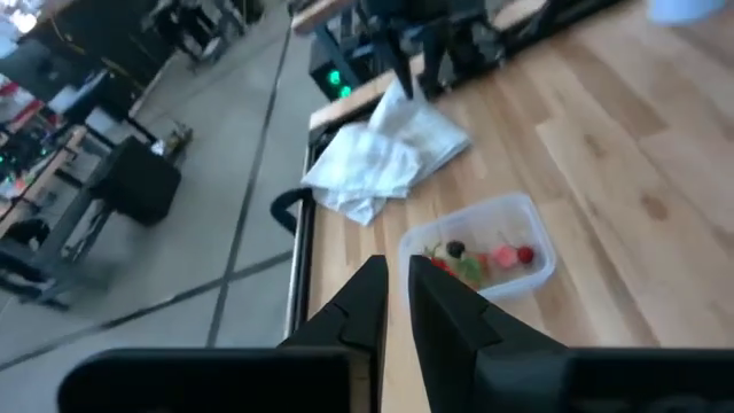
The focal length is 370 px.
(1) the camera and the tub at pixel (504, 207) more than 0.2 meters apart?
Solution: Yes.
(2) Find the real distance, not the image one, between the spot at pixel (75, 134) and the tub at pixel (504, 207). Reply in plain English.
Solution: Best guess: 3.65 meters.
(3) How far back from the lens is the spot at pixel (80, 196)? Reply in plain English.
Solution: Its depth is about 3.03 meters.
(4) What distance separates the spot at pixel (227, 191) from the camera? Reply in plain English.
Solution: Around 2.99 meters.
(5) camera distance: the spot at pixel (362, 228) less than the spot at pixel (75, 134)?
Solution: Yes.
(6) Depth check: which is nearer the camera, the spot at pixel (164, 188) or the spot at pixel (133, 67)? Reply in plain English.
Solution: The nearer one is the spot at pixel (164, 188).
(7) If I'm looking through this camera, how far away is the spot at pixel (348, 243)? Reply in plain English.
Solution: Approximately 0.62 meters.
